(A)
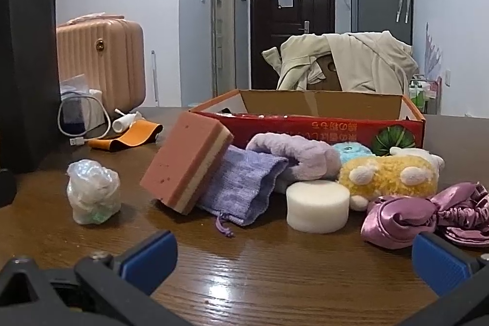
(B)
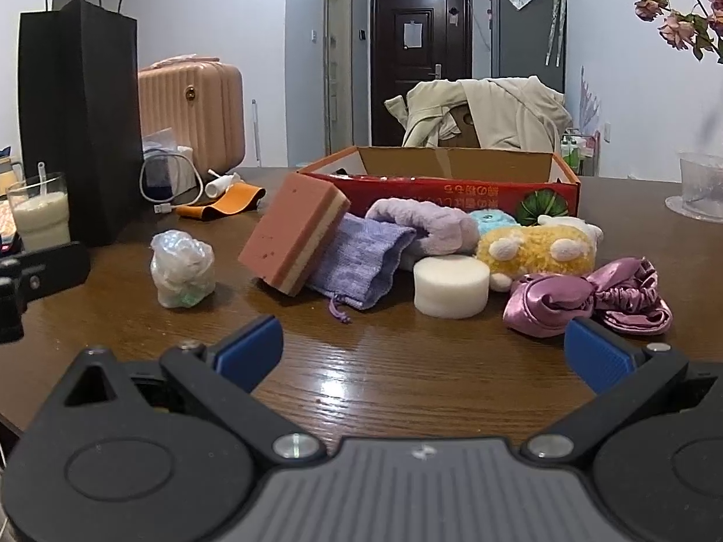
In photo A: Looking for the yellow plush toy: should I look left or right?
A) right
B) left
A
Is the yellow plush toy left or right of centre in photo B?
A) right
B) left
A
